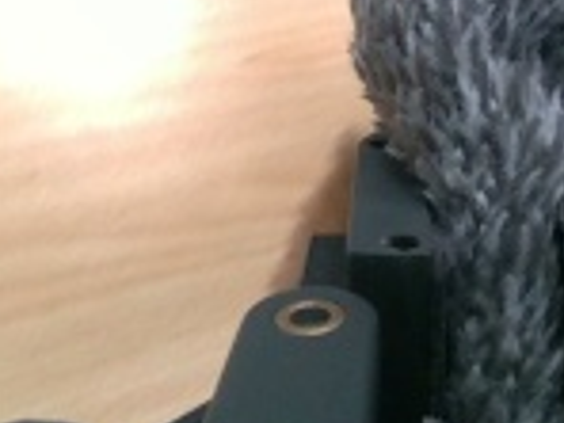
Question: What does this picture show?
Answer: It's a close-up, slightly blurry view of a dark gripper beside fuzzy grey material over a light wooden surface.

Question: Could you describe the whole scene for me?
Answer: Dark gripper parts with round holes, one of them ringed in a brass colour, reach in from the bottom of the view. Fluffy grey material fills the right side, right up against the gripper. Behind them is a light wood-grain surface with a bright glare in the upper left.

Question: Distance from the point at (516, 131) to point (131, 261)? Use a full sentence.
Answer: A straight line from point (131, 261) to the point at (516, 131) would be 0.163 m long.

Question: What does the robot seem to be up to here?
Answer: It seems to be handling or reaching for something soft, grey and fluffy, though it's not clear whether it has a grip on it.

